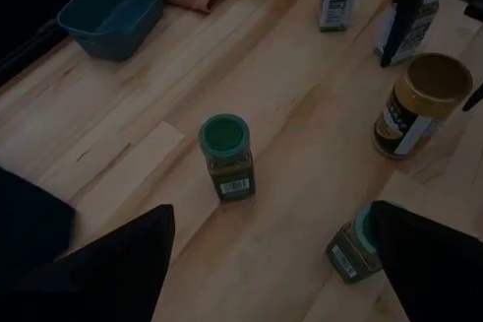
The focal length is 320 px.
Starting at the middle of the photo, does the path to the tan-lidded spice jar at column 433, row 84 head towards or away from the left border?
away from
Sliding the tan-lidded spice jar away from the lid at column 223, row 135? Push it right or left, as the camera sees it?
right
